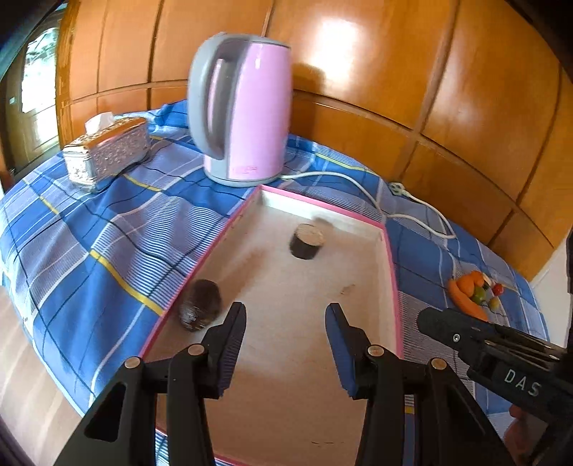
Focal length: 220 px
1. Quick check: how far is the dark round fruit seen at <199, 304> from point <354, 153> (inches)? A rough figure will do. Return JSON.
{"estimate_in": 18}
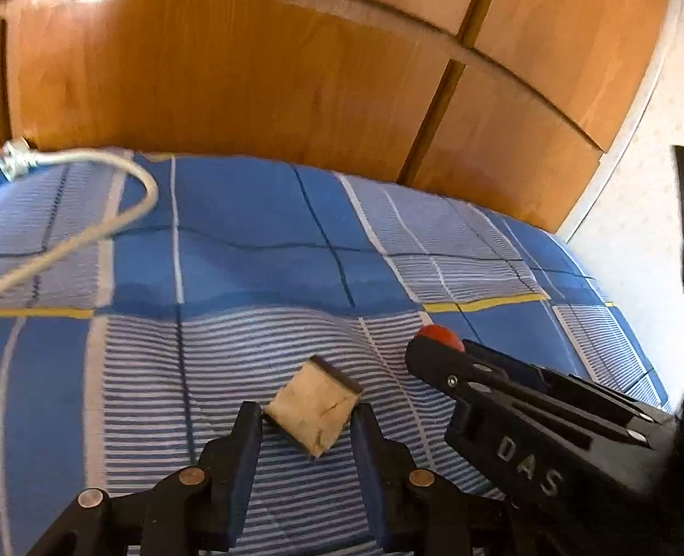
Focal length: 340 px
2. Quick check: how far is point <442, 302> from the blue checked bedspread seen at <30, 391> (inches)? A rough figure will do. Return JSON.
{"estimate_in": 9}
